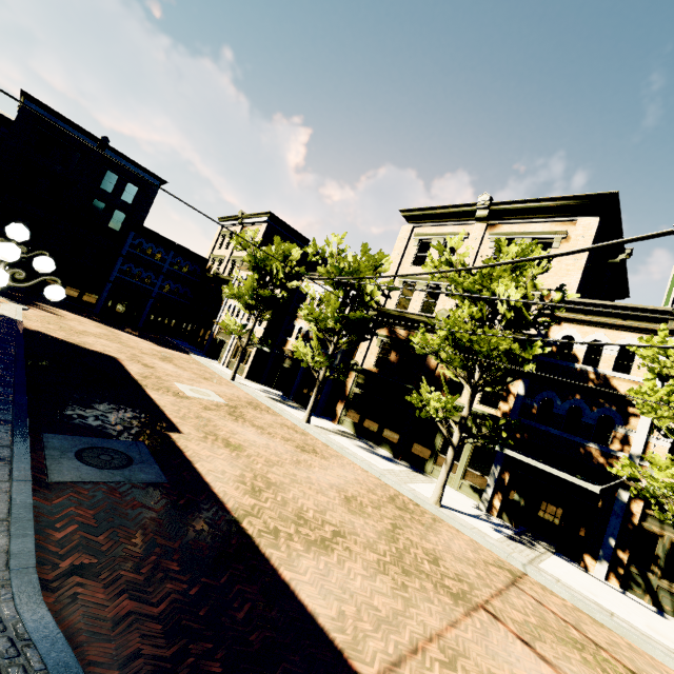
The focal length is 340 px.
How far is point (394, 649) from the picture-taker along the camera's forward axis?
5.01 metres

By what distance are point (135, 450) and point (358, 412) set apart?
47.3ft

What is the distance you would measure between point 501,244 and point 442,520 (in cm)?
1021

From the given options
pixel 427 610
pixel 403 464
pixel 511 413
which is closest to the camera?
pixel 427 610

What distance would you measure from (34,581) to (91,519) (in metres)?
1.57

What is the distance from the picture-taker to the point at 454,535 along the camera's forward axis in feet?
34.6

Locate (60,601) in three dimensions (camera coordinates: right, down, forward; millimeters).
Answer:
(-3124, 2993, 3809)

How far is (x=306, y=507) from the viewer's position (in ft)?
28.1

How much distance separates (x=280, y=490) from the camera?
896 centimetres

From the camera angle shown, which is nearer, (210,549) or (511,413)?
(210,549)

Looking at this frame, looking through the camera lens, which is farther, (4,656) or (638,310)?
(638,310)

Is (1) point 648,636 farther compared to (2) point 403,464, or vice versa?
(2) point 403,464

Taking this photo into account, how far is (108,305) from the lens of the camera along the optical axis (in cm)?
3388

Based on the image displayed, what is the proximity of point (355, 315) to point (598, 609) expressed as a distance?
13.0 m

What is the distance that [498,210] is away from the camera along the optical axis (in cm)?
1853

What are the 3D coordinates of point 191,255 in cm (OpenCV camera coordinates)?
(-1642, -919, 3794)

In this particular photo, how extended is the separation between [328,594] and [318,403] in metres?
16.6

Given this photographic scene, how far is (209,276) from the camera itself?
123ft

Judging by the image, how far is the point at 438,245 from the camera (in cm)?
1309

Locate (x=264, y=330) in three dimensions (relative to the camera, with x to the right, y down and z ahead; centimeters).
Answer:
(-569, -54, 2658)

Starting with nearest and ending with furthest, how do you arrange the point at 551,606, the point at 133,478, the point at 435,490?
the point at 133,478 < the point at 551,606 < the point at 435,490

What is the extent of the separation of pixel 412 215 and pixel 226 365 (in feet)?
61.9

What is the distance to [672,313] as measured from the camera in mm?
12195
